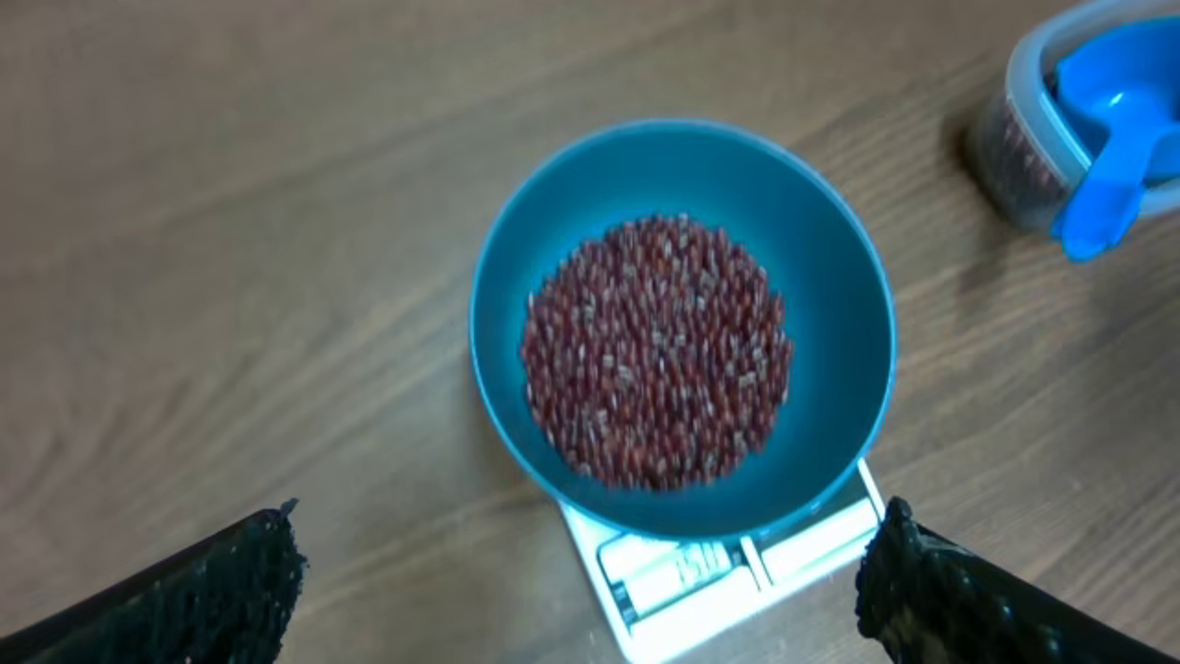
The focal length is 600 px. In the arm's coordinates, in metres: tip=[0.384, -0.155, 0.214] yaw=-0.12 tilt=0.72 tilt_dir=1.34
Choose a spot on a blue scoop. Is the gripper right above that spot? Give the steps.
Blue scoop: pixel (1120, 74)
Spot straight below the gripper: (546, 507)
Offset right in the picture ≈ 0.326 m
Offset up in the picture ≈ 0.247 m
Picture right, in the arm's axes = (cos(yaw), sin(yaw)) = (cos(-0.12), sin(-0.12)) = (0.993, -0.120)
Picture up, in the arm's axes = (-sin(yaw), cos(yaw)) = (0.120, 0.993)
Move = offset right · picture right + offset up · picture up = 0.326 · (0.993, -0.120) + 0.247 · (0.120, 0.993) = (0.353, 0.206) m
New position = tip + move = (0.384, -0.155) + (0.353, 0.206) = (0.737, 0.051) m
Distance to move = √(0.353² + 0.206²) = 0.409 m
Lined up (within 0.02 m)? 0.409 ≥ 0.02, so no
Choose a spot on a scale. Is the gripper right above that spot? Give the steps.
Scale: pixel (677, 589)
Spot straight below the gripper: (546, 507)
Offset right in the picture ≈ 0.065 m
Offset up in the picture ≈ -0.037 m
Picture right, in the arm's axes = (cos(yaw), sin(yaw)) = (cos(-0.12), sin(-0.12)) = (0.993, -0.120)
Picture up, in the arm's axes = (-sin(yaw), cos(yaw)) = (0.120, 0.993)
Move = offset right · picture right + offset up · picture up = 0.065 · (0.993, -0.120) + (-0.037) · (0.120, 0.993) = (0.060, -0.045) m
New position = tip + move = (0.384, -0.155) + (0.060, -0.045) = (0.444, -0.200) m
Distance to move = √(0.060² + (-0.045)²) = 0.075 m
Lined up (within 0.02 m)? 0.075 ≥ 0.02, so no
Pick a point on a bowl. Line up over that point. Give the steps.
Bowl: pixel (673, 166)
Spot straight below the gripper: (546, 507)
Offset right in the picture ≈ 0.051 m
Offset up in the picture ≈ 0.150 m
Picture right, in the arm's axes = (cos(yaw), sin(yaw)) = (cos(-0.12), sin(-0.12)) = (0.993, -0.120)
Picture up, in the arm's axes = (-sin(yaw), cos(yaw)) = (0.120, 0.993)
Move = offset right · picture right + offset up · picture up = 0.051 · (0.993, -0.120) + 0.150 · (0.120, 0.993) = (0.069, 0.143) m
New position = tip + move = (0.384, -0.155) + (0.069, 0.143) = (0.453, -0.012) m
Distance to move = √(0.069² + 0.143²) = 0.159 m
Lined up already (within 0.02 m)? 0.159 ≥ 0.02, so no
